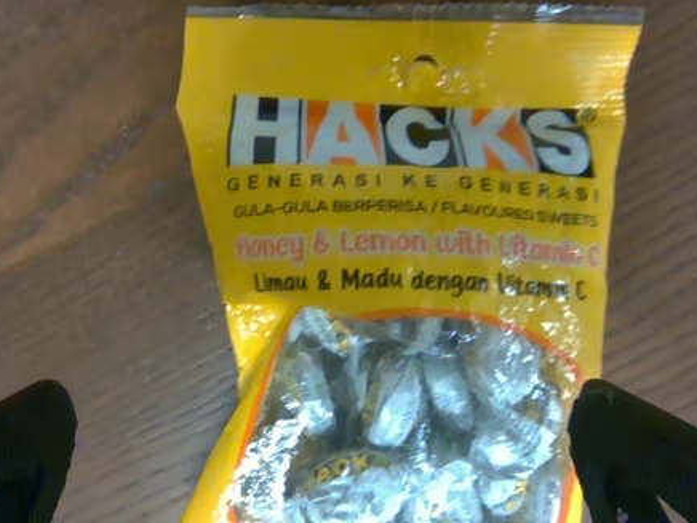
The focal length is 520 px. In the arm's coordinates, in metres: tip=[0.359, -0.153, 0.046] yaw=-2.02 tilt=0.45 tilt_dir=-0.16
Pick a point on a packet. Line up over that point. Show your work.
Packet: pixel (405, 128)
Spot straight below the gripper: (332, 381)
Error right in the picture ≈ 0.017 m
Error up in the picture ≈ 0.059 m
Picture right, in the arm's axes = (cos(yaw), sin(yaw)) = (cos(-2.02), sin(-2.02)) = (-0.434, -0.901)
Picture up, in the arm's axes = (-sin(yaw), cos(yaw)) = (0.901, -0.434)
Move = error right × picture right + error up × picture up = 0.017 × (-0.434, -0.901) + 0.059 × (0.901, -0.434) = (0.046, -0.041) m
Goal = tip + move = (0.359, -0.153) + (0.046, -0.041) = (0.405, -0.194) m
Distance to move = √(0.046² + (-0.041)²) = 0.062 m
Lined up already (within 0.02 m)? 0.062 ≥ 0.02, so no
